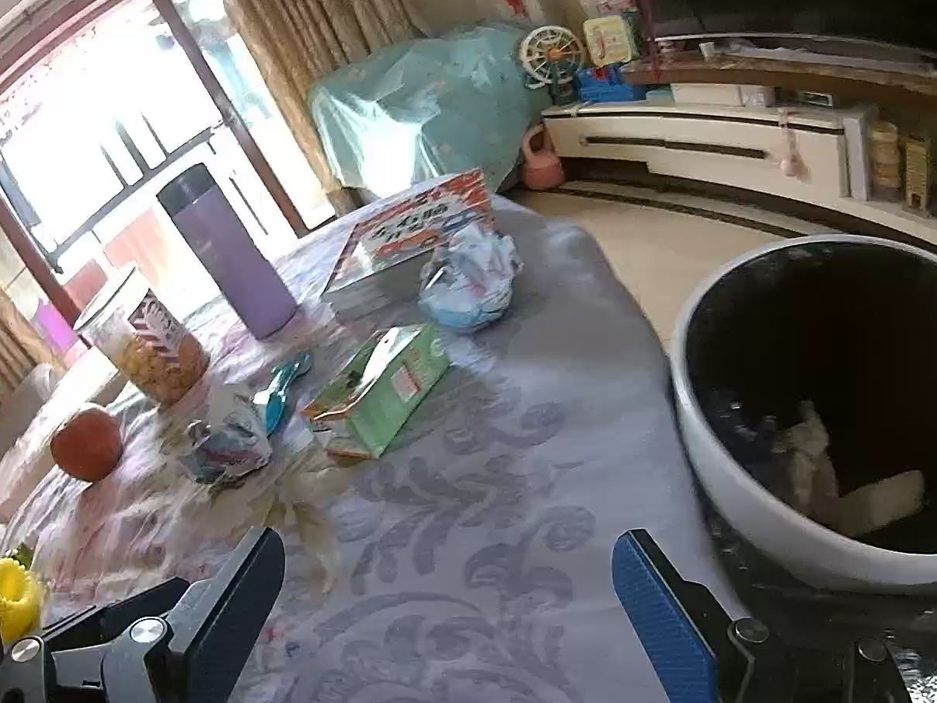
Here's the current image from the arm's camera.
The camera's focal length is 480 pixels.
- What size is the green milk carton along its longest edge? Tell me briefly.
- Lengthwise, the green milk carton comes in at around 8.7 centimeters.
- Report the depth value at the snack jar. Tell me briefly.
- Seen from the camera, the snack jar lies at a depth of 38.6 centimeters.
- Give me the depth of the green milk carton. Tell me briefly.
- Looking through the camera, the green milk carton is about 24.5 centimeters away.
